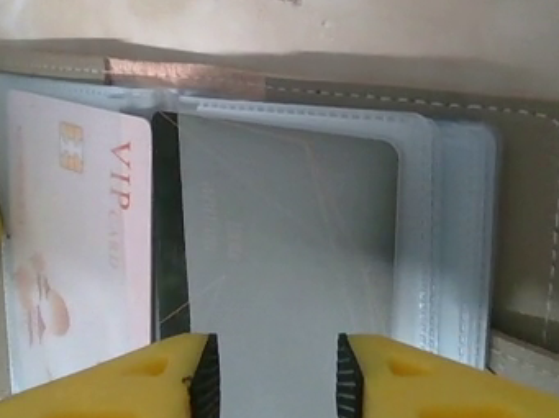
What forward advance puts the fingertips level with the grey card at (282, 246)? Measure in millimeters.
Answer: 33 mm.
